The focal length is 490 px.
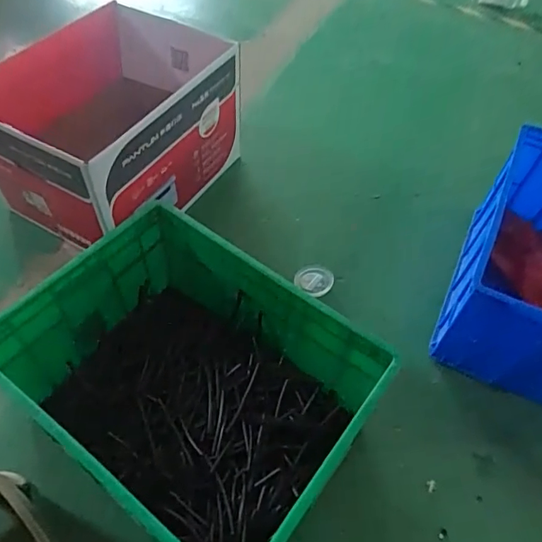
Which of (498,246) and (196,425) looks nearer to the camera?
(196,425)

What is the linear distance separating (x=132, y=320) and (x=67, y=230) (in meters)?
0.32

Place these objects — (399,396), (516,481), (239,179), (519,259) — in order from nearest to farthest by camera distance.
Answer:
(516,481)
(399,396)
(519,259)
(239,179)

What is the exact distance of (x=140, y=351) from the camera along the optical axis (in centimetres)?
94.8

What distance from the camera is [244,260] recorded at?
2.822ft

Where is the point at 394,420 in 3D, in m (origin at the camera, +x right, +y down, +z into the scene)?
(0.247, 0.297, 0.985)

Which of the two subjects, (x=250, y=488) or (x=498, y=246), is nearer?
(x=250, y=488)

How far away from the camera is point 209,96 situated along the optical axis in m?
1.07

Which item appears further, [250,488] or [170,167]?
[170,167]

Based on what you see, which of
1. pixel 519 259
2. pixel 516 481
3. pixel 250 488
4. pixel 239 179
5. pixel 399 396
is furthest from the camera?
pixel 239 179

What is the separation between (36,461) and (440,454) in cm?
73.6

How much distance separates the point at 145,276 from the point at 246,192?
408 millimetres

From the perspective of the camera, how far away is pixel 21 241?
1.23m

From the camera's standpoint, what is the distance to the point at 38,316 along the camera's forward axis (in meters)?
0.81

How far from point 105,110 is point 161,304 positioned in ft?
2.22

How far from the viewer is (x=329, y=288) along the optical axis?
3.653 ft

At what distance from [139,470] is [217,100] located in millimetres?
777

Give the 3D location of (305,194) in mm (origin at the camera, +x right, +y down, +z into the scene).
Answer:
(95, -208, 1344)

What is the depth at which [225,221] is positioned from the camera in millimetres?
1310

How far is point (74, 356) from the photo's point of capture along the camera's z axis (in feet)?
2.99

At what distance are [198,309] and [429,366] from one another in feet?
1.63

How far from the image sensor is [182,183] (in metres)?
1.21

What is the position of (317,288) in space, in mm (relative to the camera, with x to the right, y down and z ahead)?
(105, 39, 1121)
